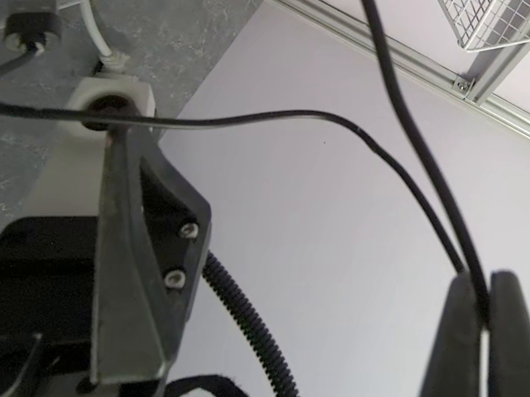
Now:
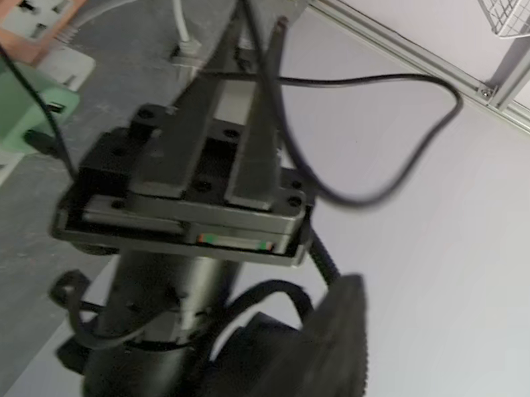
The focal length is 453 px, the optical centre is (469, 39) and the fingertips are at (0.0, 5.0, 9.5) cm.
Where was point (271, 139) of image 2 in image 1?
[126, 262]
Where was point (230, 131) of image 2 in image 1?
[66, 231]
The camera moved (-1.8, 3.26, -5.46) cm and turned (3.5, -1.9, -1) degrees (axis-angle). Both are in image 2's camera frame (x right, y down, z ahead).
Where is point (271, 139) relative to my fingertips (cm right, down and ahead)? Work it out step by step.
Match in image 1: (126, 262)
Lens distortion: small
Corrected for the turn = (126, 262) rotated by (-3.5, 1.9, 1) degrees = (135, 285)
Disparity in y = 285 − 139 = 146 px
Pixels from centre = 285 − 39 = 246 px
Depth = (focal length × move down − pixels from centre × move ahead) / disparity = (453 × 3.26 − 246 × (-5.46)) / 146 = (1476.78 − (-1343.16)) / 146 = 2819.94 / 146 = 19.3 cm
Right of the camera ≈ -8.5 cm
Down from the camera ≈ 4.0 cm
Offset = (right, down, depth) − fingertips = (-8.5, 4.0, 19.3) − (0.0, 5.0, 9.5) = (-8.5, -1.0, 9.8) cm
Between the fingers? no
